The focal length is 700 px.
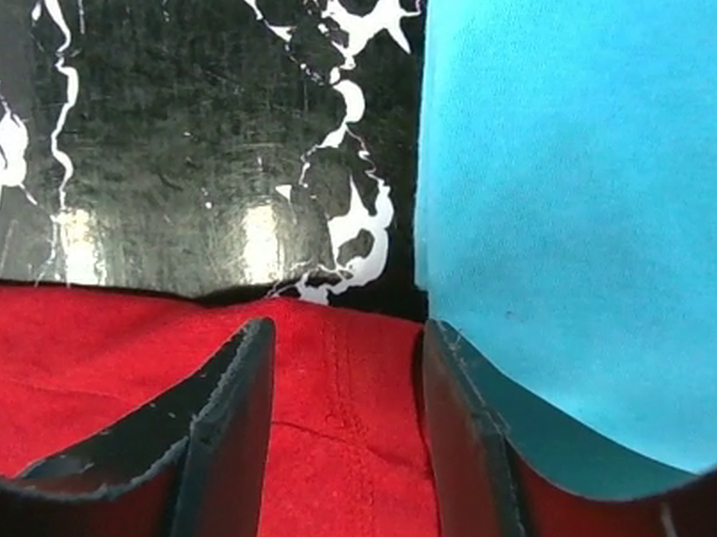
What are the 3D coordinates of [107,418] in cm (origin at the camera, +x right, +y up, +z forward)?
(-7.4, -4.5, 20.7)

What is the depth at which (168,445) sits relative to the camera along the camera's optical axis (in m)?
0.083

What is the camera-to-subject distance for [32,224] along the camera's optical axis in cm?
20.1

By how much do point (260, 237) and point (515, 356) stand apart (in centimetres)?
7.1

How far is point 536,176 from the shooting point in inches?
5.51

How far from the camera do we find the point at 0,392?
0.218m

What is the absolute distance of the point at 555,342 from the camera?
0.148 m

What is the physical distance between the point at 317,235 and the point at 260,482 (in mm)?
70

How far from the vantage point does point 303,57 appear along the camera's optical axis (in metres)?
0.165

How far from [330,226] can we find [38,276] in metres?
0.094

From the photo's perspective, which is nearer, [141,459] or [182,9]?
[141,459]

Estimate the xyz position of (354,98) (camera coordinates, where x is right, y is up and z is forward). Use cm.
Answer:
(-0.1, 4.0, 16.4)

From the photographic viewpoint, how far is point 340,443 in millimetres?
183

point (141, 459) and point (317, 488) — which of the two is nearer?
point (141, 459)

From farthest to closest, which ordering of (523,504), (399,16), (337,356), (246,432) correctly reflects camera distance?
(337,356)
(399,16)
(246,432)
(523,504)

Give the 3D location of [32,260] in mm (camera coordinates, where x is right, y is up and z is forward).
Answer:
(-96, 2, 205)

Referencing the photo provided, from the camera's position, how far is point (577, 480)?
0.222 ft

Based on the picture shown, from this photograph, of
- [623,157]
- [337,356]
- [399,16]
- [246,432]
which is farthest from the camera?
[337,356]

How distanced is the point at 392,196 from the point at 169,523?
0.113m

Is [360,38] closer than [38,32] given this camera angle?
Yes

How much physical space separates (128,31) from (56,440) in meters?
0.125

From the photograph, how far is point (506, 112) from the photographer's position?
5.49 inches
